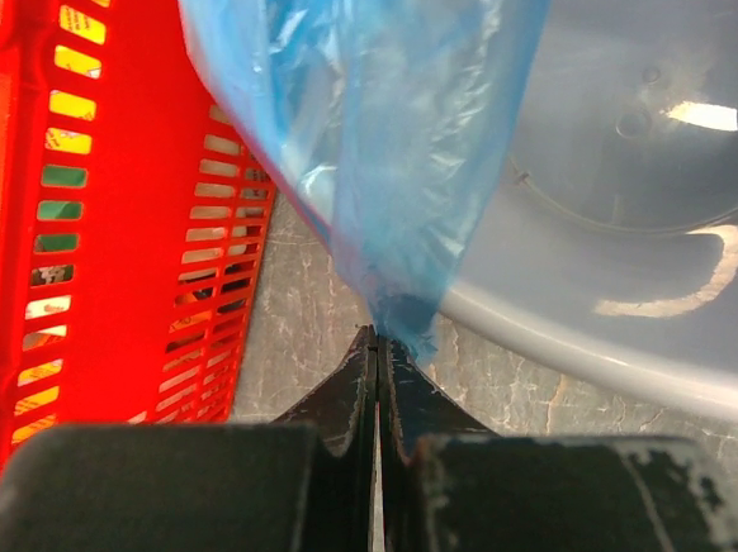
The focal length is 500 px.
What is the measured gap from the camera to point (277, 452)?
3.3 centimetres

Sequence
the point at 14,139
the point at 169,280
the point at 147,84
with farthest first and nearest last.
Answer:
1. the point at 169,280
2. the point at 147,84
3. the point at 14,139

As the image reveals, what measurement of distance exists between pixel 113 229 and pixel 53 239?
3.2 cm

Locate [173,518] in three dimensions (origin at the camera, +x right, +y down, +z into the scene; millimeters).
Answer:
(-12, 15, 30)

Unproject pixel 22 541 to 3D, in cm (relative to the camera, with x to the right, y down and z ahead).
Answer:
(-2.0, 1.6, 3.0)

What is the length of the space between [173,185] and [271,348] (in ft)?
0.610

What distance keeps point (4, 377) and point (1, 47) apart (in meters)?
0.131

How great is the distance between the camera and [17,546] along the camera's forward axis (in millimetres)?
30

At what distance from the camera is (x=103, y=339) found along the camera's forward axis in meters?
0.274

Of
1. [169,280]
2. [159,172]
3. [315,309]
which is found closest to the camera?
[159,172]

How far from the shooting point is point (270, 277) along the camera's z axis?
16.75 inches

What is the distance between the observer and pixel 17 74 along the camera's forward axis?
7.17 inches

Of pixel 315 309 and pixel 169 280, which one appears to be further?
pixel 315 309

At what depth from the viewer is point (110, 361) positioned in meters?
0.285

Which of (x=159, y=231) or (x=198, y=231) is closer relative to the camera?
(x=159, y=231)

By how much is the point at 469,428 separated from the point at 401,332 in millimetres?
46

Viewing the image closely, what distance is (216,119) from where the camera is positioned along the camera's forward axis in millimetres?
308

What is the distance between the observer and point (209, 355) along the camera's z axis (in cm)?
38.3

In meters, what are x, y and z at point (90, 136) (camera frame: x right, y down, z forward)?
(-0.126, -0.064, 0.228)

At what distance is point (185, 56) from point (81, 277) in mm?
128

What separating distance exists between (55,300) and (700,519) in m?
0.269

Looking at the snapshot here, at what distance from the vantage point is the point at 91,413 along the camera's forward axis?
28.4 cm

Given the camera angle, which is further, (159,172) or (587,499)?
(159,172)
